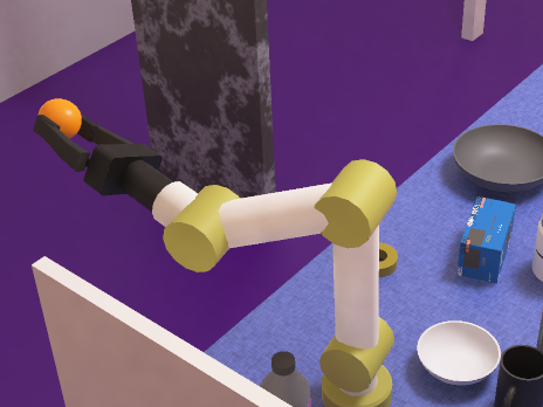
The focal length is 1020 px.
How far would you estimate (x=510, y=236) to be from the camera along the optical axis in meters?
1.715

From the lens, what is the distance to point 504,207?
1681mm

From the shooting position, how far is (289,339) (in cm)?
156.0

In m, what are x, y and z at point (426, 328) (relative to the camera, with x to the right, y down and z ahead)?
(0.240, 0.193, 1.567)

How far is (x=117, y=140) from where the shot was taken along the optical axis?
4.682ft

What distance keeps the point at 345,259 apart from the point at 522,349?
0.317 metres

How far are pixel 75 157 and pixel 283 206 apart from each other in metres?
0.292

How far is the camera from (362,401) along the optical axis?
141.1 cm

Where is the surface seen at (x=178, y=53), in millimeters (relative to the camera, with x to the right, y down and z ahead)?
(-265, -429, 2897)

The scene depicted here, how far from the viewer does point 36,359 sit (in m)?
2.688

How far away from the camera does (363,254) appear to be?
49.72 inches

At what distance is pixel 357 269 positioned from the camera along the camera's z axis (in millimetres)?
1277
